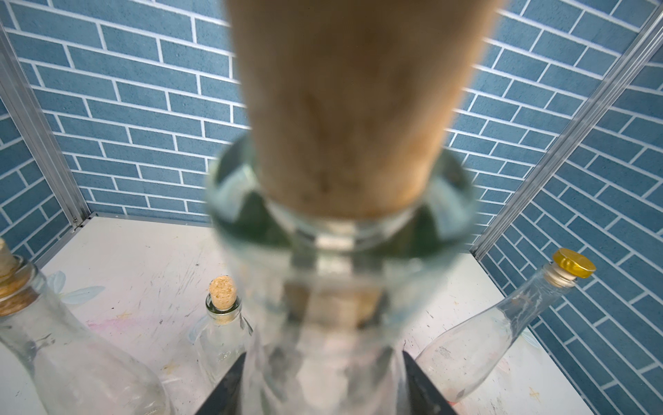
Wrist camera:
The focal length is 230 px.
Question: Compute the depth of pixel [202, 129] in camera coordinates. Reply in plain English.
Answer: Around 51.1 cm.

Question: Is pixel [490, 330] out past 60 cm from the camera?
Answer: no

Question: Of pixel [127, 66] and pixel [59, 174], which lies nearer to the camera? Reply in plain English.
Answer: Pixel [127, 66], I think.

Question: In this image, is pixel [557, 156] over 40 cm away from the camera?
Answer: yes

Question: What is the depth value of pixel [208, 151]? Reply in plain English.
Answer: About 54.2 cm.

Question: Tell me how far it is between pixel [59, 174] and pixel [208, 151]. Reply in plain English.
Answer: I get 33.9 cm.

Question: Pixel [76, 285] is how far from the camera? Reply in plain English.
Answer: It's 43.3 cm away.

